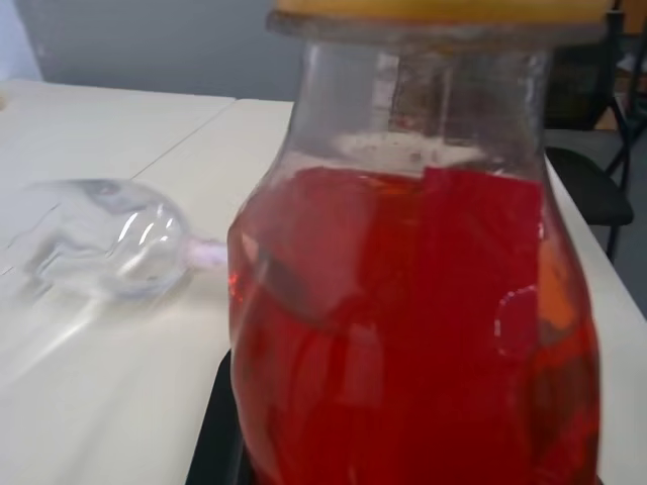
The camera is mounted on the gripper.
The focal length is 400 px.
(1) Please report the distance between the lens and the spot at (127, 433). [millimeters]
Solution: About 160 millimeters
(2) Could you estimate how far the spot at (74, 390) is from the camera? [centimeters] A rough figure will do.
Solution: About 17 centimeters
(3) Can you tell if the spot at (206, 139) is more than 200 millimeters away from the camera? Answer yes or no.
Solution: Yes
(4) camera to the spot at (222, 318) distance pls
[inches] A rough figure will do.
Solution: About 8 inches
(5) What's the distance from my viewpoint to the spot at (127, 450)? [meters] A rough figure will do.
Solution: About 0.15 meters
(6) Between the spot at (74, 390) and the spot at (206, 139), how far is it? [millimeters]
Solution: About 289 millimeters
